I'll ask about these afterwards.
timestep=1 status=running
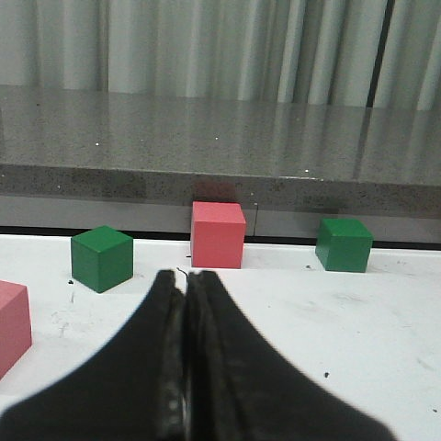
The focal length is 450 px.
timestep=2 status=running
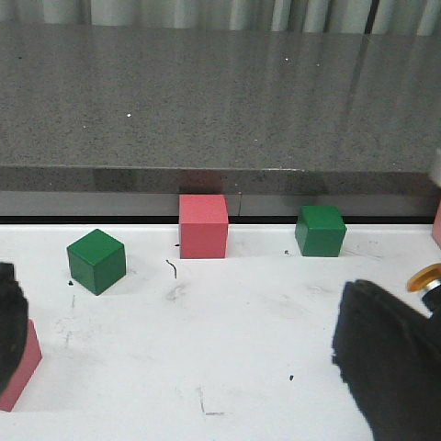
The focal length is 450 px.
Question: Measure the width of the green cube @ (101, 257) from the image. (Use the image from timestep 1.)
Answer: ~65 millimetres

